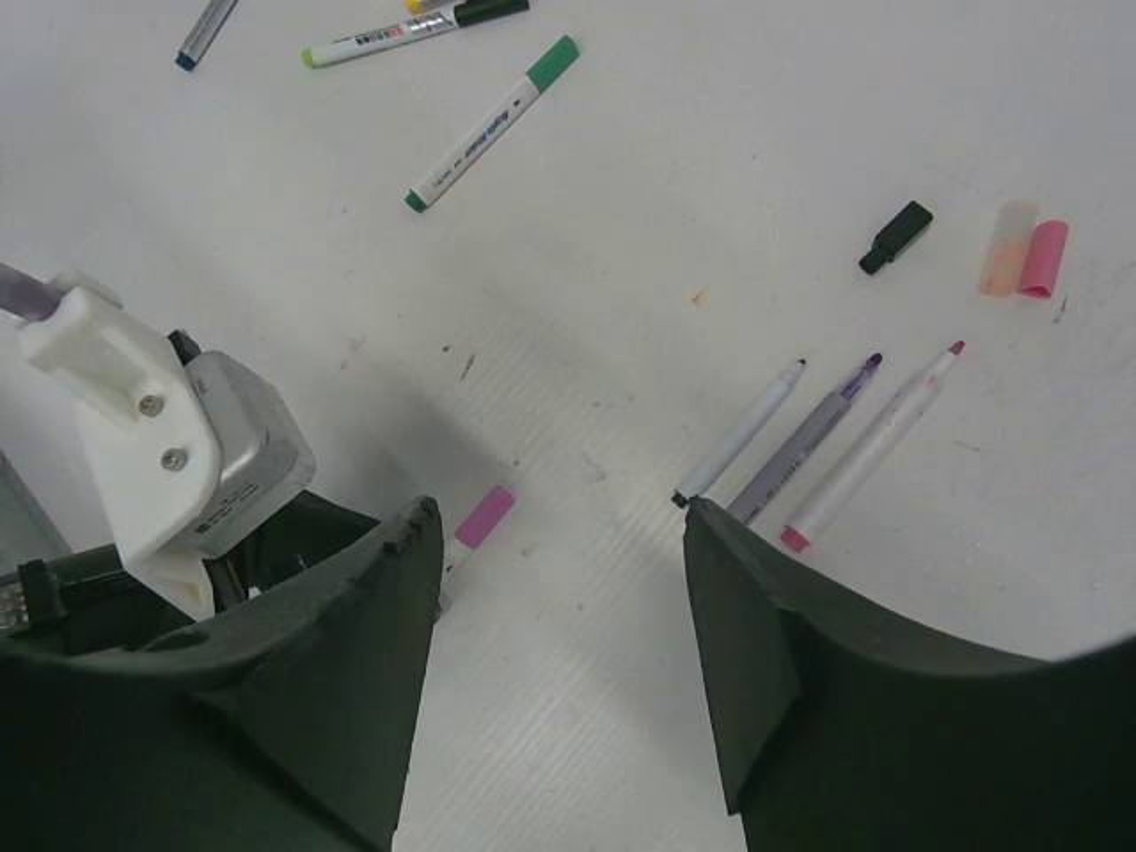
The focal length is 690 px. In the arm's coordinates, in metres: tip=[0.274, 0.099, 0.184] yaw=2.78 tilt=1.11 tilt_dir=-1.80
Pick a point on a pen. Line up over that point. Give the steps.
Pen: pixel (778, 389)
Spot straight below the gripper: (667, 546)
Gap right in the image ≈ 0.051 m
Gap up in the image ≈ 0.068 m
Image right, in the arm's axes = (cos(yaw), sin(yaw)) = (cos(2.78), sin(2.78)) = (-0.935, 0.354)
Image up, in the arm's axes = (-sin(yaw), cos(yaw)) = (-0.354, -0.935)
Move = gap right × image right + gap up × image up = 0.051 × (-0.935, 0.354) + 0.068 × (-0.354, -0.935) = (-0.072, -0.046) m
New position = tip + move = (0.274, 0.099) + (-0.072, -0.046) = (0.202, 0.053) m
Length of the move = √((-0.072)² + (-0.046)²) = 0.085 m
Lined up before moving (within 0.02 m)? 0.085 ≥ 0.02, so no
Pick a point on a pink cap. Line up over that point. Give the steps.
Pink cap: pixel (1048, 247)
Spot straight below the gripper: (667, 546)
Gap right in the image ≈ 0.161 m
Gap up in the image ≈ 0.119 m
Image right, in the arm's axes = (cos(yaw), sin(yaw)) = (cos(2.78), sin(2.78)) = (-0.935, 0.354)
Image up, in the arm's axes = (-sin(yaw), cos(yaw)) = (-0.354, -0.935)
Move = gap right × image right + gap up × image up = 0.161 × (-0.935, 0.354) + 0.119 × (-0.354, -0.935) = (-0.193, -0.054) m
New position = tip + move = (0.274, 0.099) + (-0.193, -0.054) = (0.081, 0.045) m
Length of the move = √((-0.193)² + (-0.054)²) = 0.200 m
Lined up before moving (within 0.02 m)? 0.200 ≥ 0.02, so no
